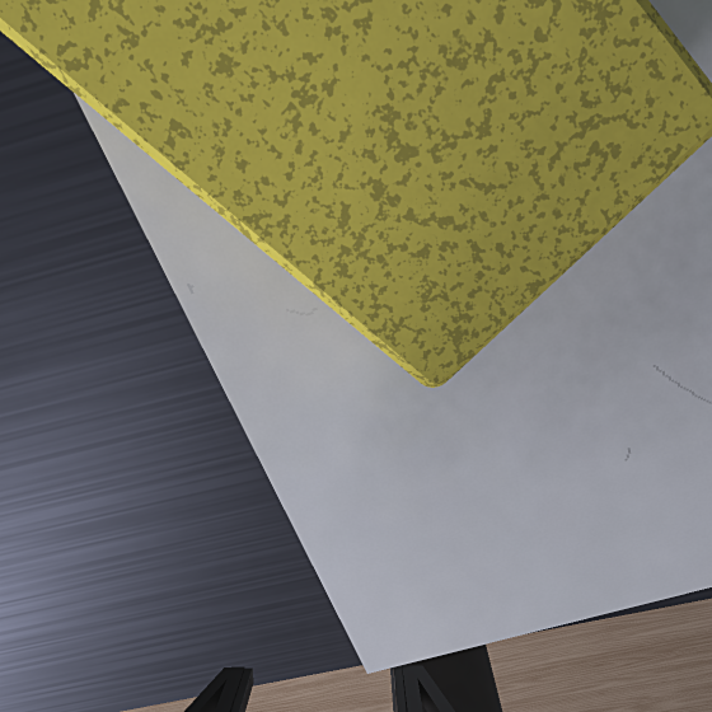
To bring the tool in line with the sponge located at (394,139), nudge it right.
Getting the TCP in line with point (50,528) takes 0.079 m to the left and 0.022 m up.
The end effector reaches point (94,307) with its fingertips after moving 0.054 m to the left, 0.084 m up and 0.010 m forward.
You point straight at point (34,474) after moving 0.079 m to the left and 0.039 m up.
In the camera picture, the jaws need to travel toward the sponge located at (394,139) by going up.
